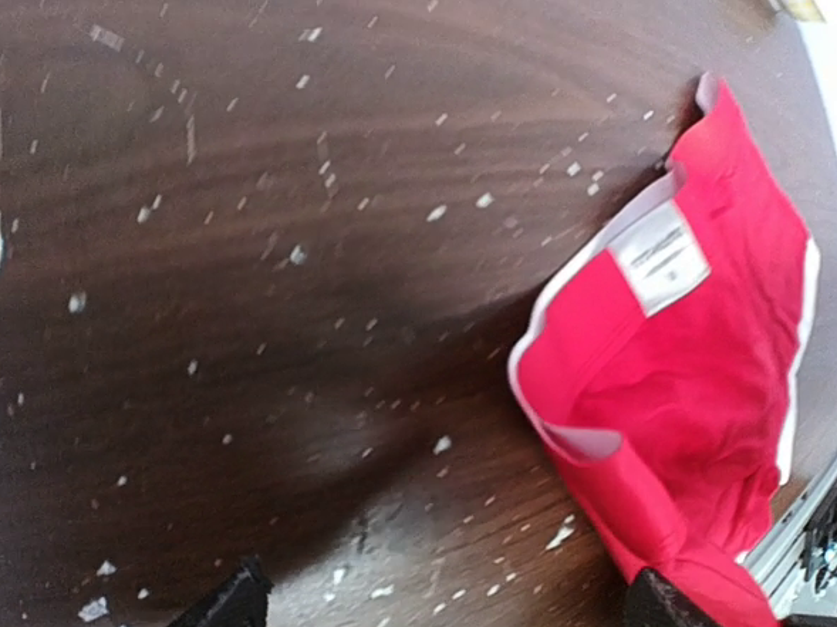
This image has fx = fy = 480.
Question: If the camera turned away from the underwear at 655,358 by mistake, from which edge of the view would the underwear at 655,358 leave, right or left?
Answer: right

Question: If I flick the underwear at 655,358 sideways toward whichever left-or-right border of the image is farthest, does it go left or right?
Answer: left

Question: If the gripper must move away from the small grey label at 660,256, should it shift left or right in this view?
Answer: left

